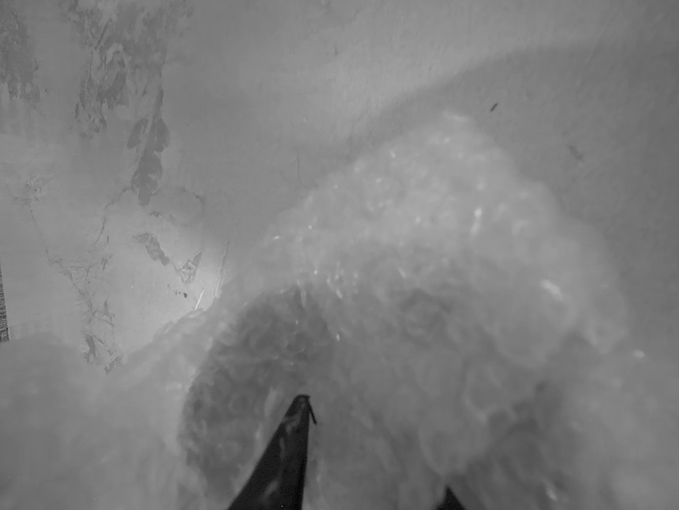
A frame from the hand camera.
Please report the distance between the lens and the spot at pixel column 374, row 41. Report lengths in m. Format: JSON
{"result_m": 0.118}
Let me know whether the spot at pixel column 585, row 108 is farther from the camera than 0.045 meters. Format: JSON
{"result": true}
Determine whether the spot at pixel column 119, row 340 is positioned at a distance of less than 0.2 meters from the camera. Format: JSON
{"result": false}
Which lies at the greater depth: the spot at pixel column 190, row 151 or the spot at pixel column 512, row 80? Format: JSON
{"result": "spot at pixel column 190, row 151"}
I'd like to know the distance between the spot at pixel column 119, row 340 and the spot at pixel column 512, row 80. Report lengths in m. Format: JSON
{"result_m": 0.314}
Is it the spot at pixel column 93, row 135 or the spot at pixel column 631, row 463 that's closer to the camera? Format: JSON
{"result": "spot at pixel column 631, row 463"}
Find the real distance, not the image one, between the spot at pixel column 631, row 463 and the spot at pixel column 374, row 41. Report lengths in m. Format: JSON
{"result_m": 0.169}
